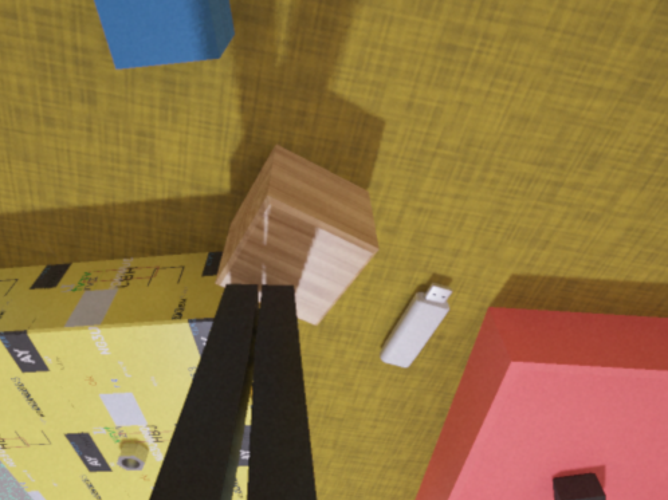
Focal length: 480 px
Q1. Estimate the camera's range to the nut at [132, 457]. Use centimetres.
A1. 17.2 centimetres

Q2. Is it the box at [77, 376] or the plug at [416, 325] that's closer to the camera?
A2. the box

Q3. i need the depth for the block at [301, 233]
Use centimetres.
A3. 12.3 centimetres

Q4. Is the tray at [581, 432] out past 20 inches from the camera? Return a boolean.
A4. false

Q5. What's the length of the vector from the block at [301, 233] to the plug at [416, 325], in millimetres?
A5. 77 millimetres

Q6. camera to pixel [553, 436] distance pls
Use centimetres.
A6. 23.1 centimetres

